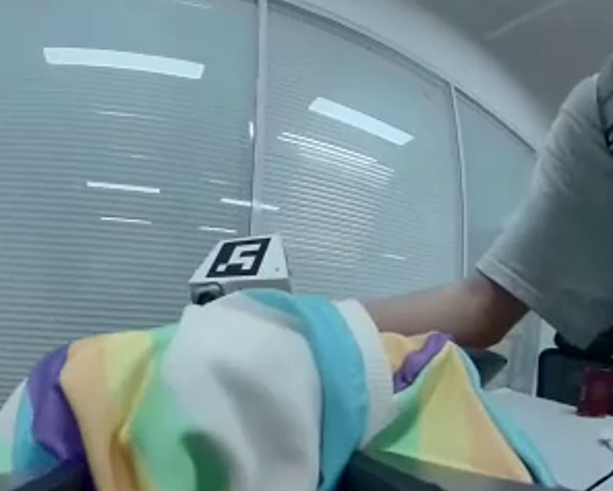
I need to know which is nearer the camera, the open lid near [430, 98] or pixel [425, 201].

I don't see any open lid in this image.

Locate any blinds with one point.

[88, 239]

